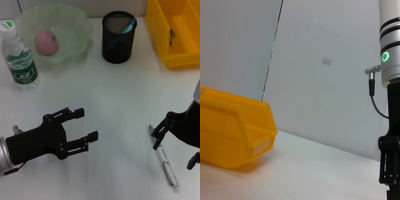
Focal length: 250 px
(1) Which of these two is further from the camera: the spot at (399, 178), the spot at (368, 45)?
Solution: the spot at (368, 45)
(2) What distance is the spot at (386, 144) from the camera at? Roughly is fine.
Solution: 32 centimeters
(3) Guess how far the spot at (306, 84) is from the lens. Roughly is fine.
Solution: 86 centimeters
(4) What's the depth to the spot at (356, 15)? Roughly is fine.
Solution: 81 centimeters
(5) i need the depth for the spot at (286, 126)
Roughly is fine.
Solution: 89 centimeters
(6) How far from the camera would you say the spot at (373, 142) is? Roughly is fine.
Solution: 80 centimeters
